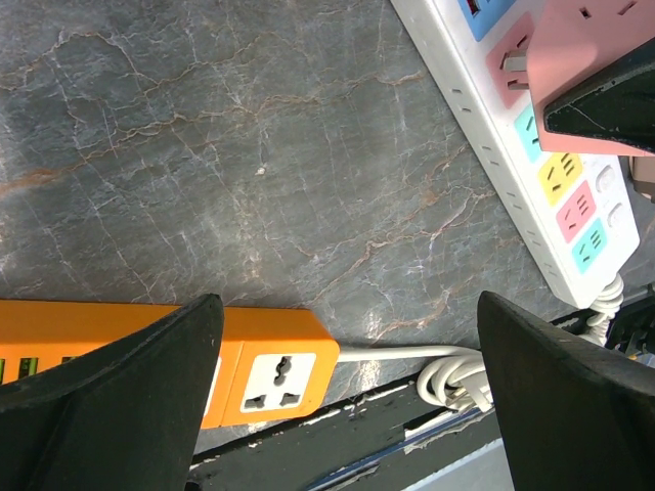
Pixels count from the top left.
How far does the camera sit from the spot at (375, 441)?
12.9 in

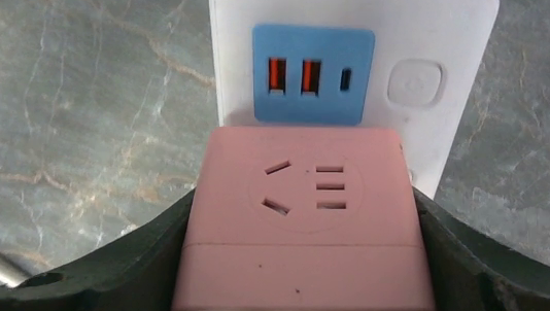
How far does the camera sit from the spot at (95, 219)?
8.9 in

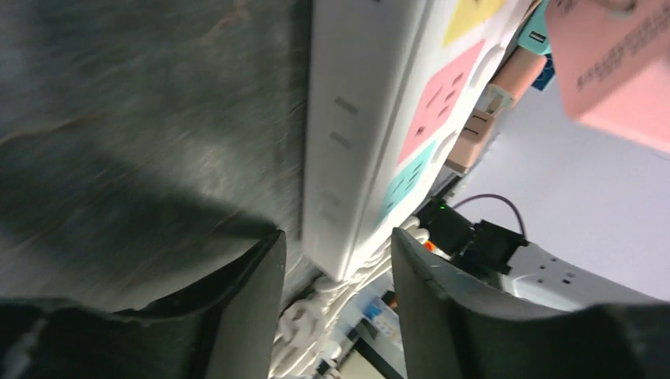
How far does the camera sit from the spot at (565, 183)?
26.6 in

